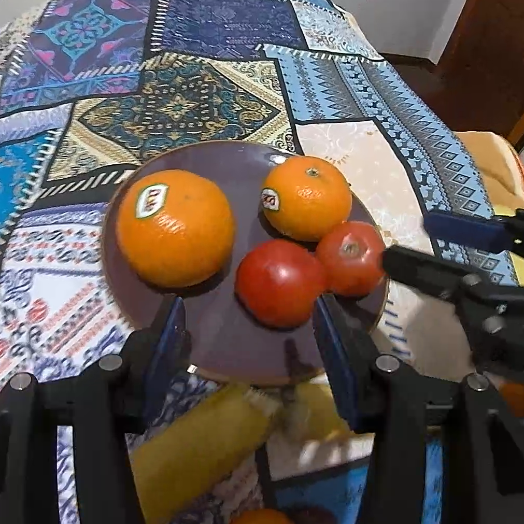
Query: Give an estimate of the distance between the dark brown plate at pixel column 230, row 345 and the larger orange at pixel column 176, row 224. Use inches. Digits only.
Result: 2.9
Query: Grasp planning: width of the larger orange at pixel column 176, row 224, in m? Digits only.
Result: 0.064
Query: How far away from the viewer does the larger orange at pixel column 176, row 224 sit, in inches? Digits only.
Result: 6.1
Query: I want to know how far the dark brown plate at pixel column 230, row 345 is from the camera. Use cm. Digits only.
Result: 16.7
